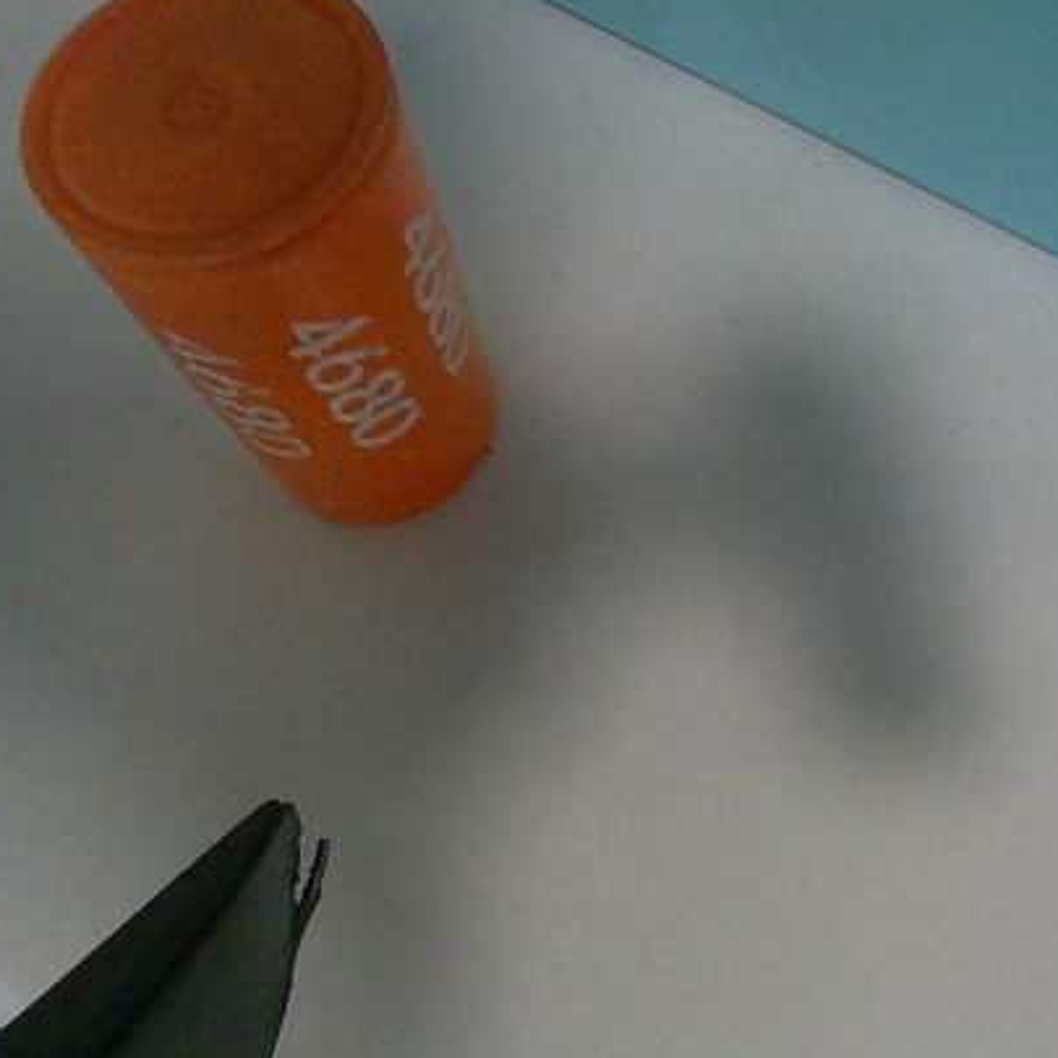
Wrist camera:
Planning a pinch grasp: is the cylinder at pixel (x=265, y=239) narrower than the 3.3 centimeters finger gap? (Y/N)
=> N
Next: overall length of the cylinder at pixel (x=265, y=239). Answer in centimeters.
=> 8.8 centimeters
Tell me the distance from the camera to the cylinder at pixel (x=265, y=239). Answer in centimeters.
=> 11.9 centimeters
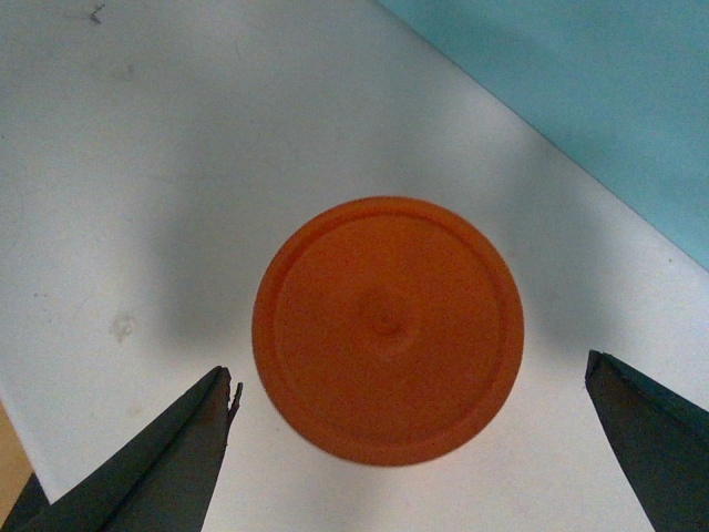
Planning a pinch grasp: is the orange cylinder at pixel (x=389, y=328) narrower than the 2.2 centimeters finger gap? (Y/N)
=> N
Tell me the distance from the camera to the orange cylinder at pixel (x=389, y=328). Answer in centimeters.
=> 7.4 centimeters
